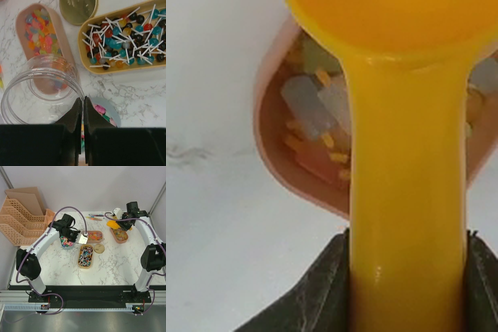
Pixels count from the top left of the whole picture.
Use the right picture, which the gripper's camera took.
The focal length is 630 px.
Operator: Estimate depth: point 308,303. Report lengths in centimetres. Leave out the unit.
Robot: 10.0
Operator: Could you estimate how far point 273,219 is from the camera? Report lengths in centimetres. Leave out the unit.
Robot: 31.7
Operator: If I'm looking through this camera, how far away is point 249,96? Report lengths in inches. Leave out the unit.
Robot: 11.6
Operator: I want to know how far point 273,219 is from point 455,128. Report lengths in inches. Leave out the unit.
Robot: 8.1
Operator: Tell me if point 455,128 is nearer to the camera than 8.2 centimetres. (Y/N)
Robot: N
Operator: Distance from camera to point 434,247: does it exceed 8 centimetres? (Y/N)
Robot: Y
